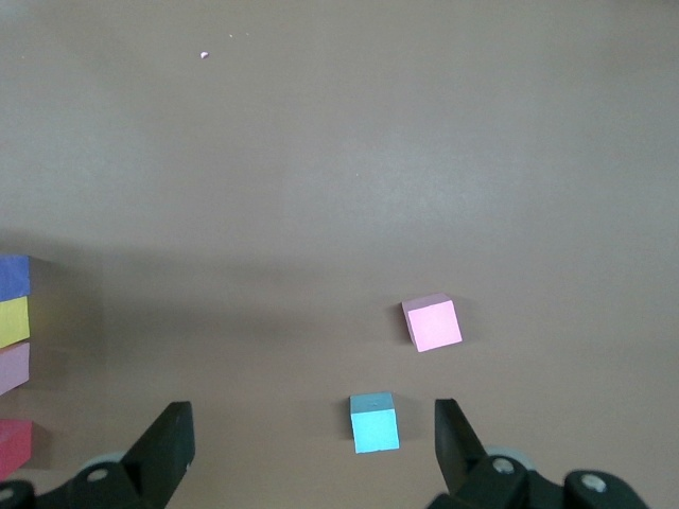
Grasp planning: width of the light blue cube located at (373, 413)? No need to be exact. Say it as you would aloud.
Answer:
six centimetres
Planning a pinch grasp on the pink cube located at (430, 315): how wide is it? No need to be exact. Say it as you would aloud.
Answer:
six centimetres
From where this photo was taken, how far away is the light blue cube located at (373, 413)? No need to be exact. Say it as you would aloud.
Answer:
fifty-seven centimetres
